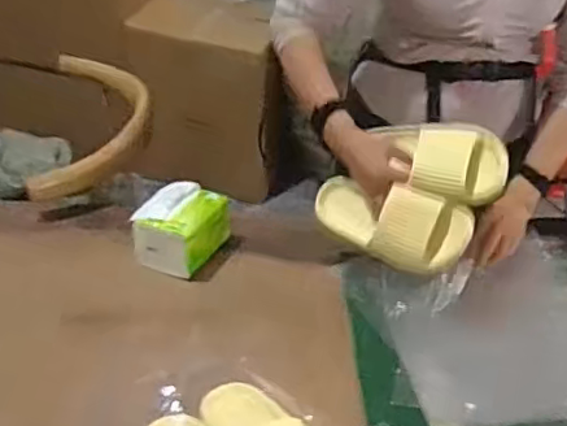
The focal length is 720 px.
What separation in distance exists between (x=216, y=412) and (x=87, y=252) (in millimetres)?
421

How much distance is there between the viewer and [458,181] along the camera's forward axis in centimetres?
100.5

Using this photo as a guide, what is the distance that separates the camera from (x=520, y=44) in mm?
1132

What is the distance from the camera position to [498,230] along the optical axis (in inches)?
43.15

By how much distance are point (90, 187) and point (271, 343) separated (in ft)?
1.589

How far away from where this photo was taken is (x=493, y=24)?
105.1 centimetres

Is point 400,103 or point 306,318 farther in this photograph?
point 400,103

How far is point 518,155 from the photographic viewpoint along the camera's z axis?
1.194 metres

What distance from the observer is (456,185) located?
39.62 inches

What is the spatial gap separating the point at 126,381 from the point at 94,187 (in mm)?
491

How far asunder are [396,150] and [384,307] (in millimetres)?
227

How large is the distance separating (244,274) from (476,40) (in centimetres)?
49.6

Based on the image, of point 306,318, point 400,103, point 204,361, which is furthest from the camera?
point 400,103

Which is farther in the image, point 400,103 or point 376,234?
point 400,103

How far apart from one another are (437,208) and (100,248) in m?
0.534

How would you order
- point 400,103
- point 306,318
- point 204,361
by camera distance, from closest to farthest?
point 204,361, point 306,318, point 400,103

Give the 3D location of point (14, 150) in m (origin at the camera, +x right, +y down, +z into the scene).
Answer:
(-0.524, -0.120, 1.521)

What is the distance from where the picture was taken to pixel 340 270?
3.874 ft

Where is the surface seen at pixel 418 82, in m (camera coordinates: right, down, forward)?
(0.224, -0.215, 1.202)

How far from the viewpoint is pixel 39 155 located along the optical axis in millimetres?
1520

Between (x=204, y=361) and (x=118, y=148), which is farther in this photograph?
(x=118, y=148)

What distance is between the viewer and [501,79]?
1159 millimetres

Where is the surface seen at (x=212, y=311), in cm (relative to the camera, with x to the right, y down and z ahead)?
(-10.2, 14.3, 105.9)
